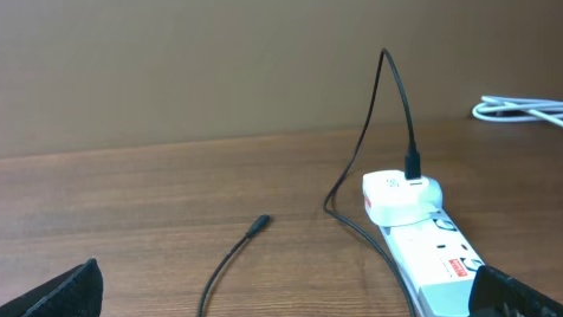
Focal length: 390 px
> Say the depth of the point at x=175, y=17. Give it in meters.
roughly 0.547m
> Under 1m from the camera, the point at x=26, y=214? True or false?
true
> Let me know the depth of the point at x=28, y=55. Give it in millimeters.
roughly 571mm
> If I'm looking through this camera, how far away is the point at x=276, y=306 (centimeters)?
roughly 31.9cm
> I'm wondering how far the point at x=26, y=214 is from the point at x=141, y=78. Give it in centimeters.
roughly 24.4cm
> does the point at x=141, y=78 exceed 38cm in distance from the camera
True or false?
true
